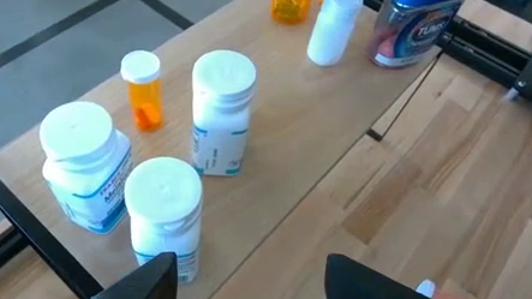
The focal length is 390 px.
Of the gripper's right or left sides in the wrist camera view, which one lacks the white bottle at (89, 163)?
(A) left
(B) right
(B) right
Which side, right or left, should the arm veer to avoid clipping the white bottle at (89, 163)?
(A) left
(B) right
(B) right
